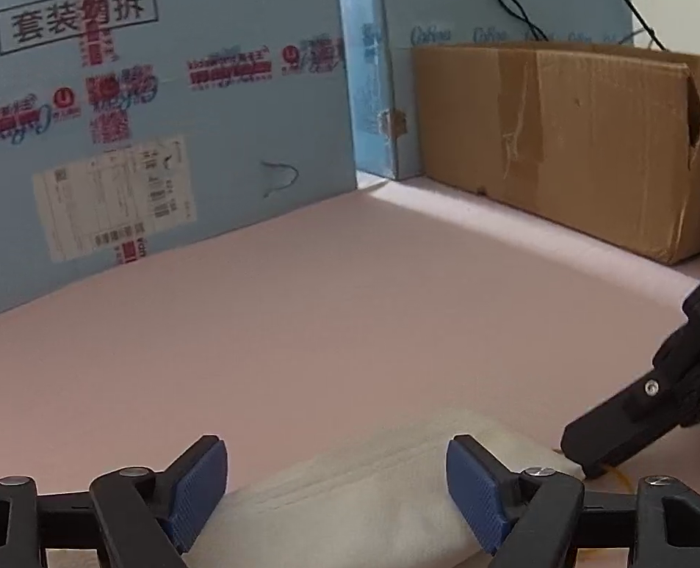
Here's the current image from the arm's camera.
- Tell me how far into the scene the spot at (668, 175) sits, measured from the camera.
a) 21.1 cm
b) 31.3 cm
- b
- The spot at (687, 450) nearer to the lens than the spot at (518, 400)?
a) Yes
b) No
- a
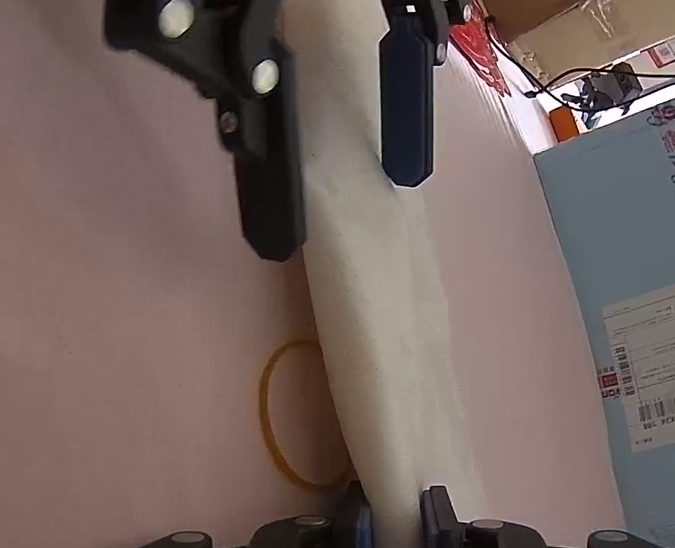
- Tell me how far into the scene the spot at (576, 15) sits, measured from the camera.
a) 33.3 cm
b) 62.5 cm
- b
- The spot at (536, 73) nearer to the lens than the spot at (635, 290)?
a) Yes
b) No
- b
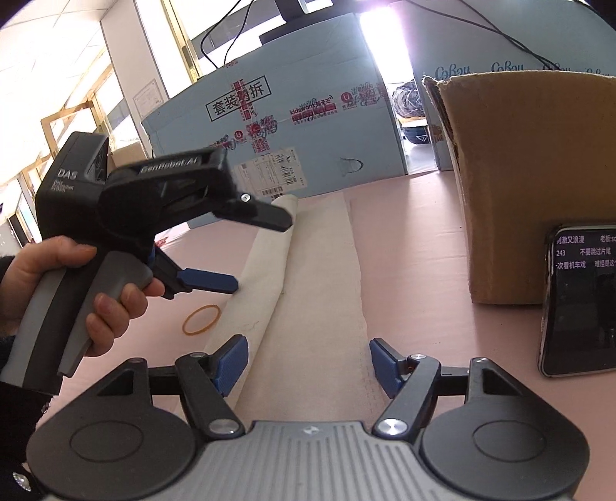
- Tell me how far into the scene the spot at (263, 389) sits, measured from the camera.
a) 10.8 cm
b) 16.7 cm
c) 25.9 cm
d) 40.2 cm
- b
- The spot at (314, 275) nearer to the lens than the spot at (506, 468)?
a) Yes
b) No
- b
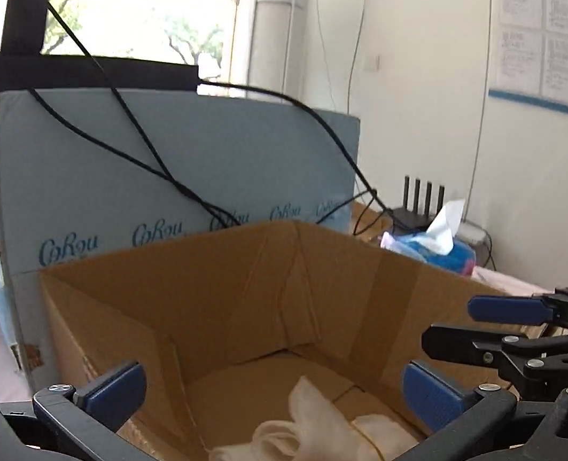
- Tell me how far into the scene the spot at (316, 92) sits, measured from the camera.
a) 121.6 cm
b) 204.3 cm
- b
- The spot at (193, 351) nearer to the lens than the spot at (119, 307)?
a) No
b) Yes
- a
